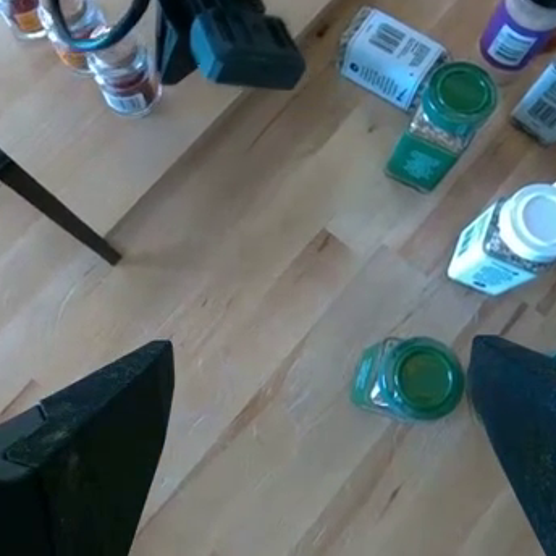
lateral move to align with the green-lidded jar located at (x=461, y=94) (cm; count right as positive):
10.9
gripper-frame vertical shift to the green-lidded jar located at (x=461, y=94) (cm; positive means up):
4.7
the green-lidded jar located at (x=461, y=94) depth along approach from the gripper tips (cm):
24.7
